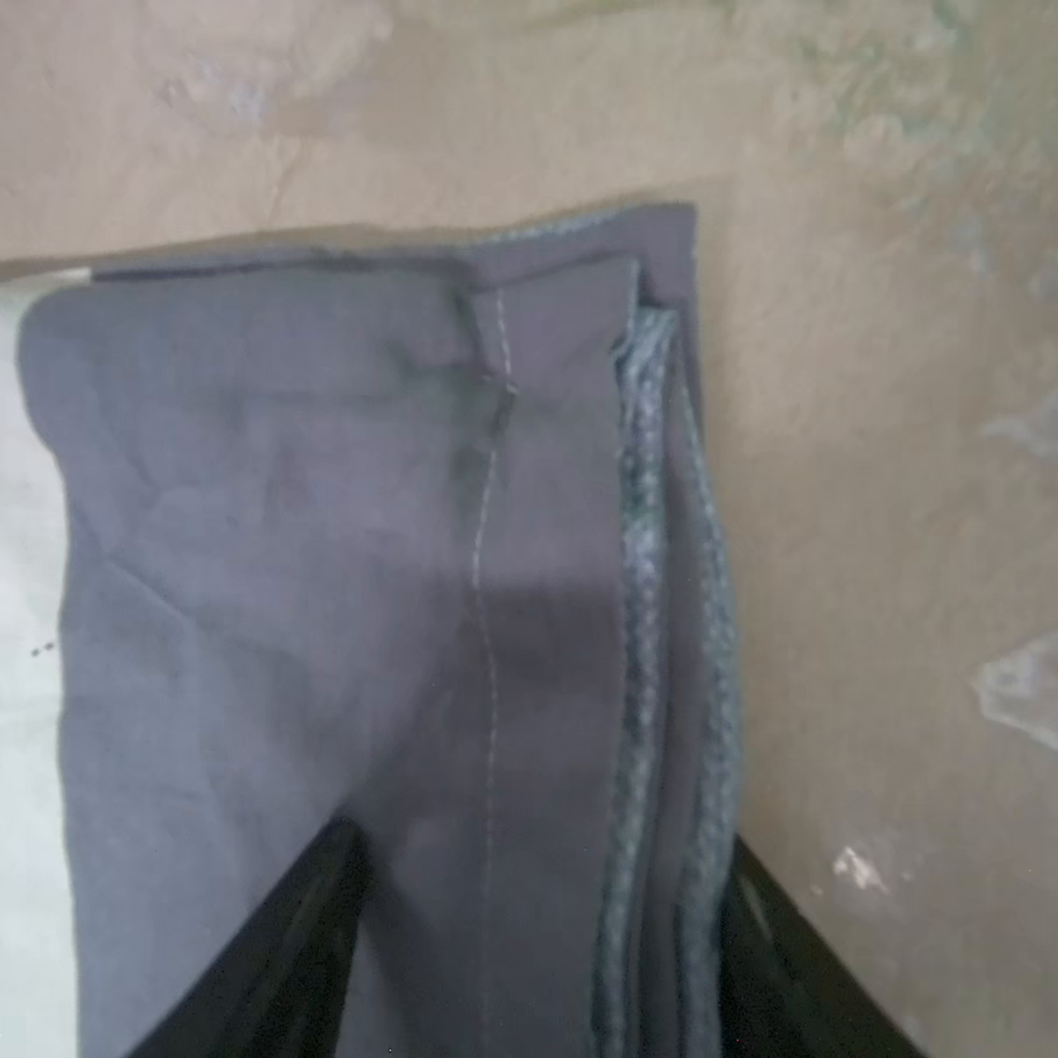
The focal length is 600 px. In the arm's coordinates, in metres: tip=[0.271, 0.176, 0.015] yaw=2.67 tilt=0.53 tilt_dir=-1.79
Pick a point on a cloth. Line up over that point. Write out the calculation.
Cloth: at (361, 541)
Going straight down, the gripper lands at: (534, 839)
Gap right in the image ~ -0.026 m
Gap up in the image ~ 0.047 m
Image right, in the arm's axes = (cos(yaw), sin(yaw)) = (cos(2.67), sin(2.67)) = (-0.891, 0.454)
Image up, in the arm's axes = (-sin(yaw), cos(yaw)) = (-0.454, -0.891)
Move = gap right * image right + gap up * image up = -0.026 * (-0.891, 0.454) + 0.047 * (-0.454, -0.891) = (0.002, -0.054) m
New position = tip + move = (0.271, 0.176) + (0.002, -0.054) = (0.273, 0.122) m
Length of the move = sqrt(0.002**2 + (-0.054)**2) = 0.054 m
Already lined up (within 0.02 m)? 0.054 >= 0.02, so no
